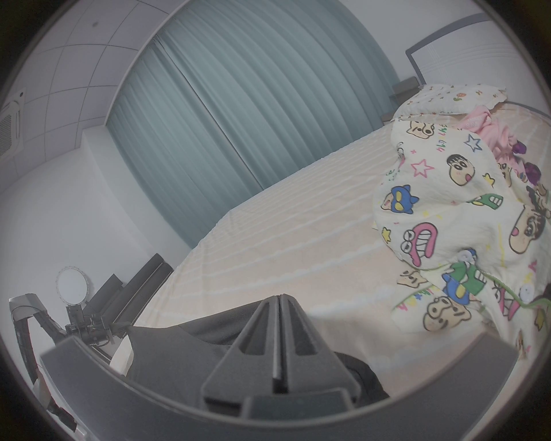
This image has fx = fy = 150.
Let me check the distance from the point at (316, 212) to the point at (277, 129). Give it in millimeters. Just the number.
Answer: 1133
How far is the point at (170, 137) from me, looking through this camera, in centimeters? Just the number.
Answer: 136.1
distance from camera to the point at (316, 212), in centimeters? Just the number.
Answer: 39.3
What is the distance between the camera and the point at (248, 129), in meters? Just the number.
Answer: 1.236
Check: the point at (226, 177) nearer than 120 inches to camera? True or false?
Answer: true
